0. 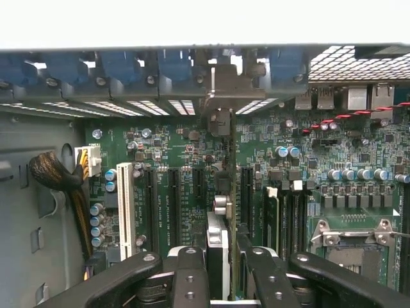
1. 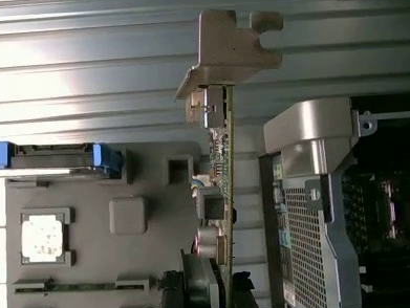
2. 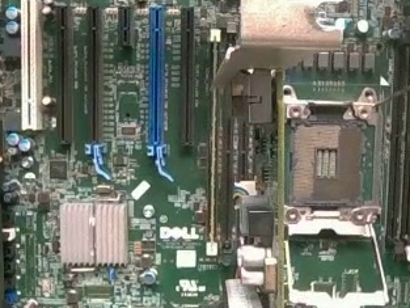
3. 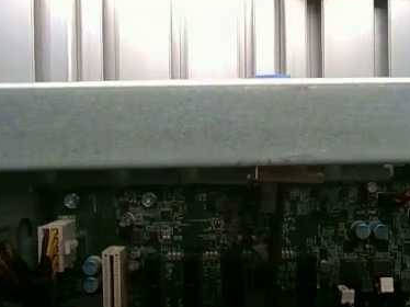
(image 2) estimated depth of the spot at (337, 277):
357 millimetres
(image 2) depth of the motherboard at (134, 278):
356 millimetres
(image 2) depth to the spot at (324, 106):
347 millimetres
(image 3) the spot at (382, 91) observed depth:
81 millimetres
